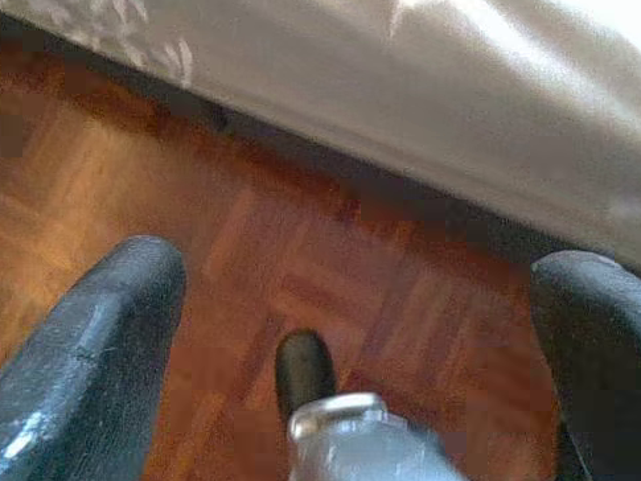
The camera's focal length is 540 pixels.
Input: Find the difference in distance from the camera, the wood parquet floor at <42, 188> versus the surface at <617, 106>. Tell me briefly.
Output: Around 41.0 cm deeper.
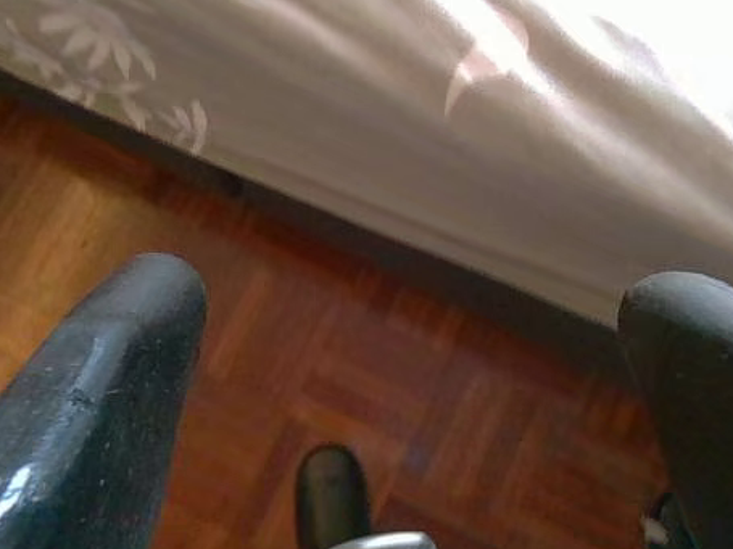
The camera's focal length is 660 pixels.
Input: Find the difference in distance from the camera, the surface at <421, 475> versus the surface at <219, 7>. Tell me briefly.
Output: Around 33.2 cm deeper.
